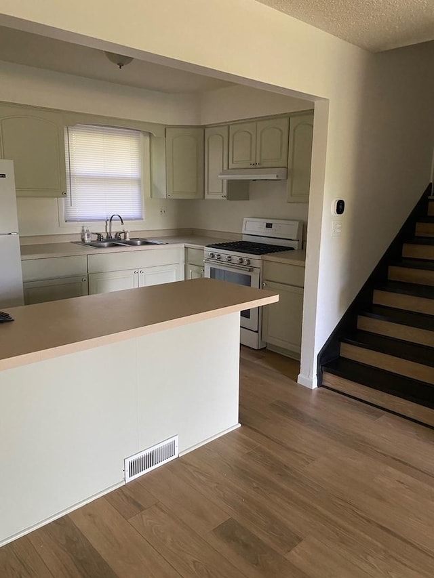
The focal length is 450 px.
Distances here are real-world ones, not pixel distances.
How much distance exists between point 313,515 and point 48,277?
2.87m

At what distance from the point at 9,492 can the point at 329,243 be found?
254cm

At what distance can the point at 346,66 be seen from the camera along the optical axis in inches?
122

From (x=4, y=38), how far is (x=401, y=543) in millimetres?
3855

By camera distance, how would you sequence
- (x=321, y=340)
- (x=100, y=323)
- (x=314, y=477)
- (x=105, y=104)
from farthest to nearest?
(x=105, y=104) > (x=321, y=340) > (x=314, y=477) > (x=100, y=323)

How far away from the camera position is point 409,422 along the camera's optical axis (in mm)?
3020

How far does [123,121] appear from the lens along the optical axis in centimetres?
458

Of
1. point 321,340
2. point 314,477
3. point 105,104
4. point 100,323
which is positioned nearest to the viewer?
point 100,323

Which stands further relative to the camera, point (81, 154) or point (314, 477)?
point (81, 154)

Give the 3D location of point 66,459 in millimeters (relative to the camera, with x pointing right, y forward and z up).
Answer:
(-704, 2092, -801)

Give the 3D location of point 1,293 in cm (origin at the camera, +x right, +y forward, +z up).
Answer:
(-169, 348, -3)

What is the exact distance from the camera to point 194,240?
4969 millimetres

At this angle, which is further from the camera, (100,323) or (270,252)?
(270,252)

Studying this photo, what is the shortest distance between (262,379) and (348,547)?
174 centimetres

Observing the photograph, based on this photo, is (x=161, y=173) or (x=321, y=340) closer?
(x=321, y=340)

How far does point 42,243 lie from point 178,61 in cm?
280

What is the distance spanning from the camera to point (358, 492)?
2305mm

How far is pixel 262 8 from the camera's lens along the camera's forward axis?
243 centimetres

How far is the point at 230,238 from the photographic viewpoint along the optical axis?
512cm

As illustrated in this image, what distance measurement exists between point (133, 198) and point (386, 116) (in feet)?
9.05

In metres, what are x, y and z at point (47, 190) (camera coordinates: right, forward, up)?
(-1.56, 4.09, 0.91)

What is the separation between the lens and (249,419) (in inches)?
118

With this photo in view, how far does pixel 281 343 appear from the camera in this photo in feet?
13.2
